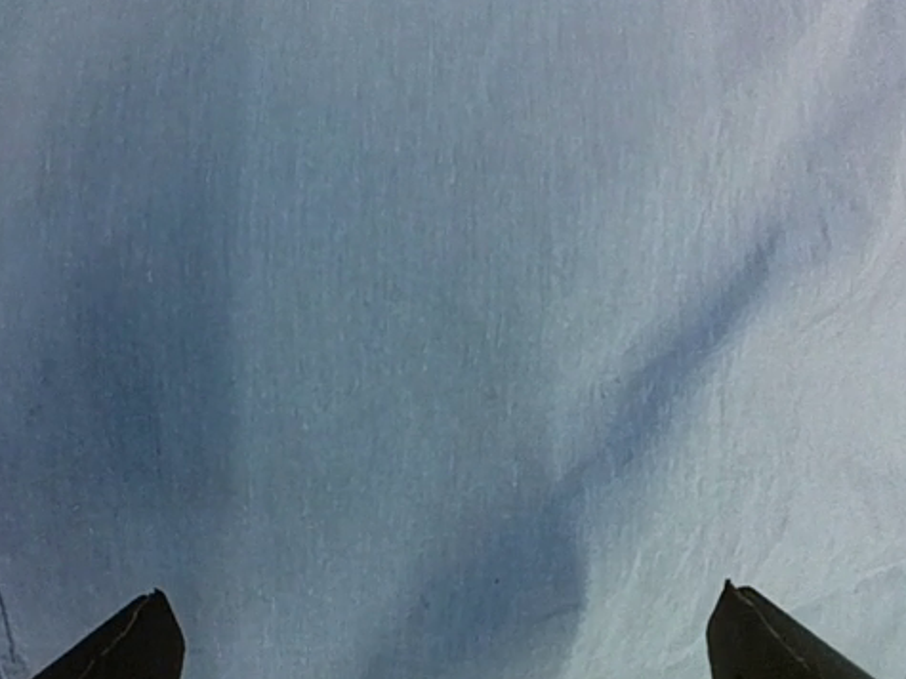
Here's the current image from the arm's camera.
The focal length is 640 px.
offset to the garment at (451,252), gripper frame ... Right 0.1 cm, up 3.8 cm and forward 7.4 cm
